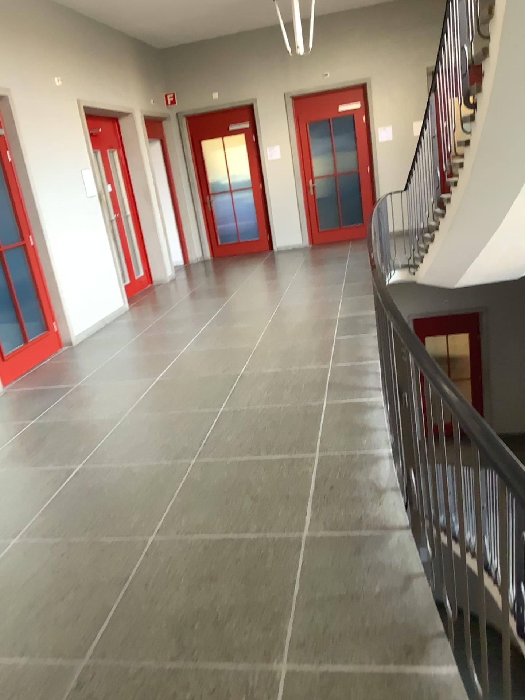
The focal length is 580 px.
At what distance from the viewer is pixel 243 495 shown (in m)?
2.82

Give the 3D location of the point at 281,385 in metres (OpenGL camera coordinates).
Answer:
(0.13, -0.27, -4.11)

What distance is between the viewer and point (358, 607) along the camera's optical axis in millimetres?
2039

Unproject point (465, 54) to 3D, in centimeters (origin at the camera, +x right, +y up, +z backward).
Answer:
(139, 203, -403)

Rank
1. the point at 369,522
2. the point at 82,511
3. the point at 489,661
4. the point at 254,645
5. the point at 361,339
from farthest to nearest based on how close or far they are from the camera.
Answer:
the point at 361,339 > the point at 82,511 > the point at 369,522 > the point at 254,645 > the point at 489,661

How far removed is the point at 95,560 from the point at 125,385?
7.24 ft

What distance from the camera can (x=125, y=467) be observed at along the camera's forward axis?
326cm

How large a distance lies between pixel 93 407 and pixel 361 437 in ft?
6.69

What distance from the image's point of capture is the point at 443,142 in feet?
15.0

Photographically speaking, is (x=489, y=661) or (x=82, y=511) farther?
(x=82, y=511)

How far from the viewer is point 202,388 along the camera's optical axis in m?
4.27

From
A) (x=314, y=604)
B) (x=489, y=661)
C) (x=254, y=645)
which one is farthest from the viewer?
(x=314, y=604)

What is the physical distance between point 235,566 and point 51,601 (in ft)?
2.38

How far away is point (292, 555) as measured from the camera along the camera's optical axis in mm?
2350

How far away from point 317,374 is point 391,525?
6.18ft

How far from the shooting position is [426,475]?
1890 mm

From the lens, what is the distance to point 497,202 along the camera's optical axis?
175 inches

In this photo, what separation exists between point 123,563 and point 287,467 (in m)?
0.96

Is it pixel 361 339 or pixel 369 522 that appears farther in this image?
pixel 361 339

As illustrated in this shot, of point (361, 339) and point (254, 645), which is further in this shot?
point (361, 339)

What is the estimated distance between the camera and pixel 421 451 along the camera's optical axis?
1881 millimetres

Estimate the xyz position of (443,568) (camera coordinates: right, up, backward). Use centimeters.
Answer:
(57, -70, -186)

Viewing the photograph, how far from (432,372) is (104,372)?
3770 millimetres
